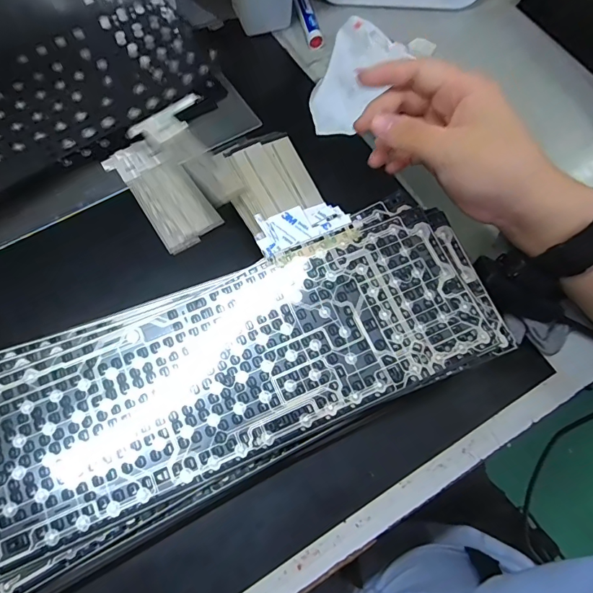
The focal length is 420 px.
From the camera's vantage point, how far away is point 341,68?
43.6cm

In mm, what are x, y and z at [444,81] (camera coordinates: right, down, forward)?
(99, -145, 295)

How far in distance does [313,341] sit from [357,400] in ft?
0.167

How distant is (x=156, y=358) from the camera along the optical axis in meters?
0.285

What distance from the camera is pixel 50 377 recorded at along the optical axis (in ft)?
0.899

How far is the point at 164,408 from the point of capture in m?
0.274

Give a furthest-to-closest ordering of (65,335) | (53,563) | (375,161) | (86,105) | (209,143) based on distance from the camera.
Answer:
(209,143), (86,105), (375,161), (65,335), (53,563)

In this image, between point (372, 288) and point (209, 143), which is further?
point (209, 143)

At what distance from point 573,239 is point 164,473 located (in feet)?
1.035

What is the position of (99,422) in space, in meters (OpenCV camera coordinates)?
(-0.130, 0.084, 0.267)

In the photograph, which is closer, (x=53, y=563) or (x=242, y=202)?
(x=53, y=563)

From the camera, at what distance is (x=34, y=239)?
0.350 meters

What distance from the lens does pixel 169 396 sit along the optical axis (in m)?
0.277

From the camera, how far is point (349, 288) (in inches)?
12.33

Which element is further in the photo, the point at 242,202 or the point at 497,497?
the point at 497,497

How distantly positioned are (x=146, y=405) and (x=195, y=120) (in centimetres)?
28.3

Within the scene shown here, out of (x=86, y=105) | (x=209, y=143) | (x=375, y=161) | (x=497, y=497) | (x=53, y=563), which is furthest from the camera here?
(x=497, y=497)

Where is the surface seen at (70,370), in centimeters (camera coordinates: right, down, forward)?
(-15.6, 5.1, 27.7)

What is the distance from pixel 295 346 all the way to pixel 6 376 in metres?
0.199

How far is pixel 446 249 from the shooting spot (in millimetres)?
333

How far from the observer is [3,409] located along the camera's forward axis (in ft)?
0.866

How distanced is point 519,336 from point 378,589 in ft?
0.868

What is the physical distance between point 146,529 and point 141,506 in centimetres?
1.5
